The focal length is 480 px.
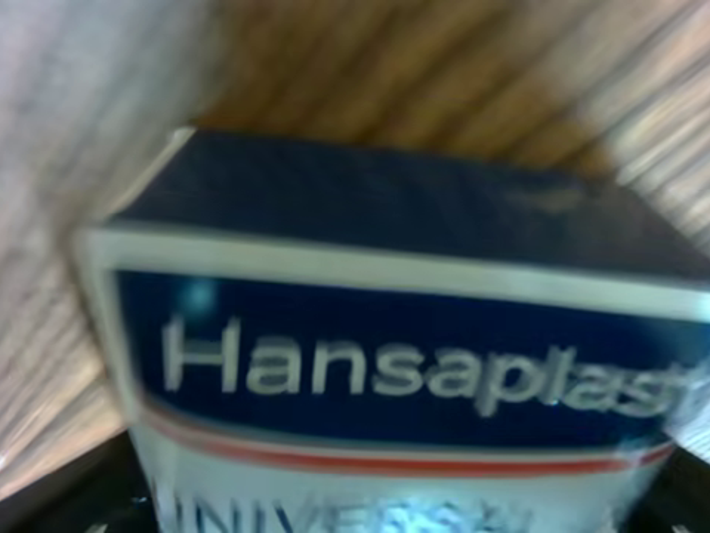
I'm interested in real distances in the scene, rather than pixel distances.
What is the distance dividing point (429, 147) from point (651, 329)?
0.047 m

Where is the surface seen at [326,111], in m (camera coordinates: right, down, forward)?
(-0.005, -0.027, 0.083)

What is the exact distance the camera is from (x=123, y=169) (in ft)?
0.286

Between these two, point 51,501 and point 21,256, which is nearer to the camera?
point 51,501

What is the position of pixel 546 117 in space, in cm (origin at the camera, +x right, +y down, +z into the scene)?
(3.4, -2.7, 8.3)

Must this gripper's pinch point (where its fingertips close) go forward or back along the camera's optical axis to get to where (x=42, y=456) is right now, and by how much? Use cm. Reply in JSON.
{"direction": "forward", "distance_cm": 2.8}

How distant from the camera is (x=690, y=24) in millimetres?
76

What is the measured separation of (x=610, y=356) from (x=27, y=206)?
0.099 m

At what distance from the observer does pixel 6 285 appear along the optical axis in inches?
3.86

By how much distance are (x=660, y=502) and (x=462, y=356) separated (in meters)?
0.042

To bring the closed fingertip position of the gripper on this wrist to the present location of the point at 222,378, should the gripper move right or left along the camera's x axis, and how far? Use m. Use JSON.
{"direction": "left", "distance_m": 0.021}

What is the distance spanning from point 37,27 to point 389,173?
2.31 inches

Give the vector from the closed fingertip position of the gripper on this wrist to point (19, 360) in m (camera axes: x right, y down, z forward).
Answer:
(-0.078, -0.014, 0.013)

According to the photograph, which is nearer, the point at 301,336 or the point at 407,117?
the point at 301,336

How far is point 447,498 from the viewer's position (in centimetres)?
6.3

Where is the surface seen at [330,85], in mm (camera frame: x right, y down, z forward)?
(-4, -30, 80)

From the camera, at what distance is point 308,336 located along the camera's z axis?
0.185 ft

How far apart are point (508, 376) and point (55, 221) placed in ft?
0.277

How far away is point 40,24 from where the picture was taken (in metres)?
0.076

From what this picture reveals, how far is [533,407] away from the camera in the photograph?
0.060 meters

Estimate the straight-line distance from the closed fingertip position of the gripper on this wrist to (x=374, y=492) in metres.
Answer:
0.033

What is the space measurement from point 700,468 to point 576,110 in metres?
0.060

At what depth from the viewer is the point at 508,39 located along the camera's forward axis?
77mm

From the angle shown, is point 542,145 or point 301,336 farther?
point 542,145

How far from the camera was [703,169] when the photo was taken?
0.088 m
